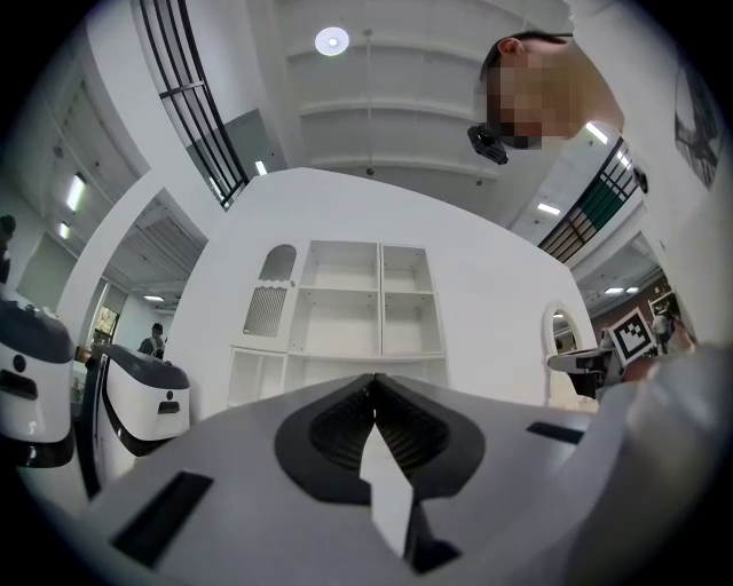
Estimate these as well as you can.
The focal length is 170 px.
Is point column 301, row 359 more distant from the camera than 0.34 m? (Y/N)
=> Y.
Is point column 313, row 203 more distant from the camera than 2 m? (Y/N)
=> N.
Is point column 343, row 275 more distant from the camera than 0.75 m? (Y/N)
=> Y.
